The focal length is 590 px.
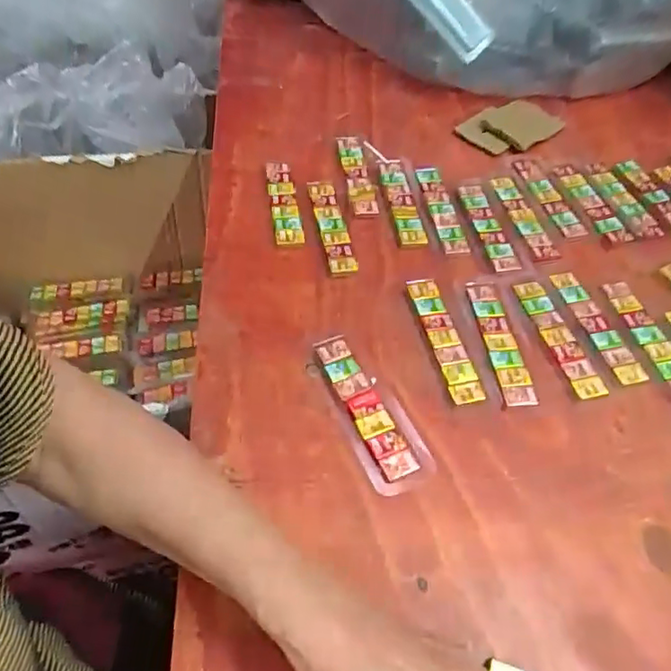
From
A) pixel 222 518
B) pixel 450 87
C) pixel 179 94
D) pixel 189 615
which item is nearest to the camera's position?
pixel 222 518

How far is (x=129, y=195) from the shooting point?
2.467 feet

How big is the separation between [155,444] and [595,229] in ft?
1.526

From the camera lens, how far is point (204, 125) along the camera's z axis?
983mm

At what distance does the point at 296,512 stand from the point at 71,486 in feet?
0.455

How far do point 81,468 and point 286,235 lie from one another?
29.0cm

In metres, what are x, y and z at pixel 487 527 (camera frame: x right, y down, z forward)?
(0.101, 0.127, 0.403)

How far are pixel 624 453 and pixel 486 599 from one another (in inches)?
6.08

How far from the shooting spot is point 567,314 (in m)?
0.507

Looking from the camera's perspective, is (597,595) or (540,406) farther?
(540,406)

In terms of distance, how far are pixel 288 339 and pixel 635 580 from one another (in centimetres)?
28.8

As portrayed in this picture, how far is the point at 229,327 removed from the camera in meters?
0.474

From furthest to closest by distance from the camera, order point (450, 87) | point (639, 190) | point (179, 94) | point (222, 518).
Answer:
point (179, 94) > point (450, 87) > point (639, 190) > point (222, 518)

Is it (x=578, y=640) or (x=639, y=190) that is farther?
(x=639, y=190)

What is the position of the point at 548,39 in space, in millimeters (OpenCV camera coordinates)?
(257, -358, 700)

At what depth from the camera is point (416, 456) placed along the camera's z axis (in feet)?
1.374

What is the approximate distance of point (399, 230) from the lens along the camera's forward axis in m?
0.560

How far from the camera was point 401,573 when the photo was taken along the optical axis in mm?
377

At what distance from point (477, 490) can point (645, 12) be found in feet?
1.918

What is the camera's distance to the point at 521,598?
377mm

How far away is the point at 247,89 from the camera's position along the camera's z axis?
0.730 m

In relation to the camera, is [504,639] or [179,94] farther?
[179,94]

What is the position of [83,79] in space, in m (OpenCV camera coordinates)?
(-0.455, -0.463, 1.042)
